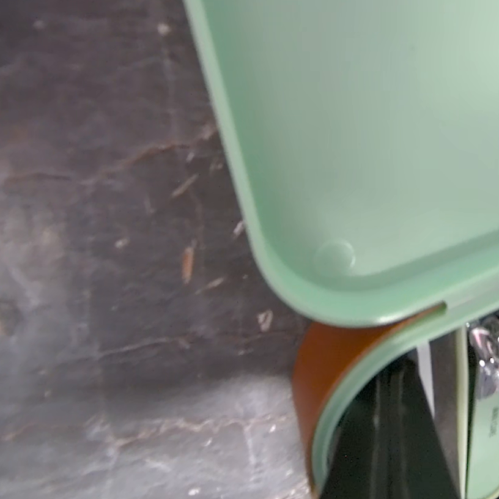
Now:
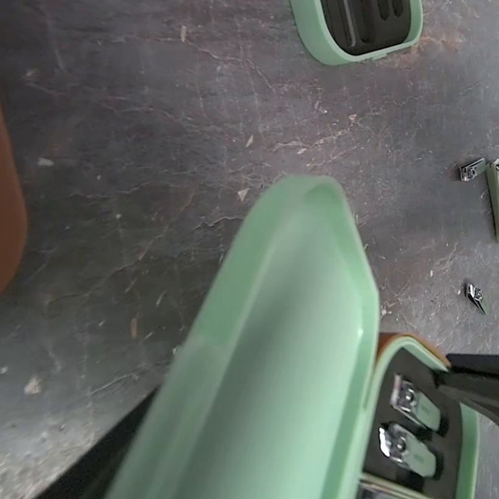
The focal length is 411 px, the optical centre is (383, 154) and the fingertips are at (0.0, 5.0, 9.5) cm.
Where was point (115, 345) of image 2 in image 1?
[147, 286]
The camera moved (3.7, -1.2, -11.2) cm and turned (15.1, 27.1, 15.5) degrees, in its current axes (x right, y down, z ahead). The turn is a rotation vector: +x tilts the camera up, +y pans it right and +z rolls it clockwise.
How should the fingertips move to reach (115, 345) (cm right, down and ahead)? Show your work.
Match in image 1: (147, 286)
Lens distortion: small
Corrected for the turn = (147, 286) rotated by (-15.1, -27.1, -15.5) degrees = (-246, 720)
Parallax in y = 720 - 345 = 375 px
Pixels from centre = 720 - 154 = 566 px
Depth = (focal length * move down - pixels from centre * move ahead) / parallax = (411 * (-1.2) - 566 * (-11.2)) / 375 = (-493.2 - (-6339.2)) / 375 = 5846 / 375 = 15.6 cm
Right of the camera ~ -10.2 cm
Down from the camera ~ 6.8 cm
Offset = (right, down, depth) - fingertips = (-10.2, 6.8, 15.6) - (0.0, 5.0, 9.5) = (-10.2, 1.8, 6.1) cm
Is that point where the fingertips would close? no
